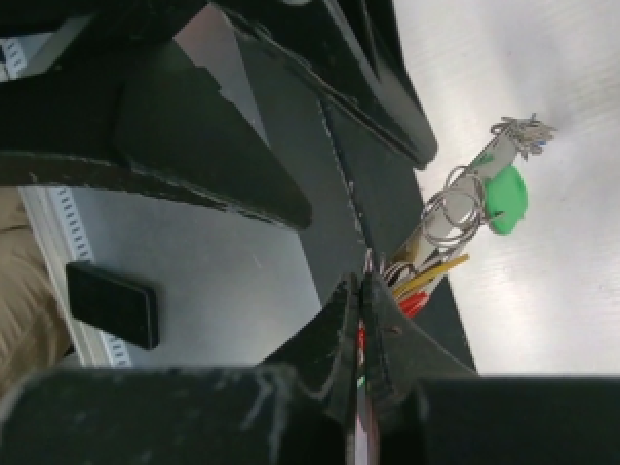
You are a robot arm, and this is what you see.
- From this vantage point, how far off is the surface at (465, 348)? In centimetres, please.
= 37.2
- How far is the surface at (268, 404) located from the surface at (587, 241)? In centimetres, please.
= 33.1
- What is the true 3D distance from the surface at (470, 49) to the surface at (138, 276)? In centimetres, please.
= 45.5
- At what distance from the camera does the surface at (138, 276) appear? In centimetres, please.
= 59.9
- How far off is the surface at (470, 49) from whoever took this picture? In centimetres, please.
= 32.2
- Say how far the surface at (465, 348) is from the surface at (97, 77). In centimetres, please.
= 32.6
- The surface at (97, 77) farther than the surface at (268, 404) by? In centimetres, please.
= 10.5
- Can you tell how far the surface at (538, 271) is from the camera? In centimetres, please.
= 32.7
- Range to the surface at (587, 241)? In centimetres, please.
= 30.4
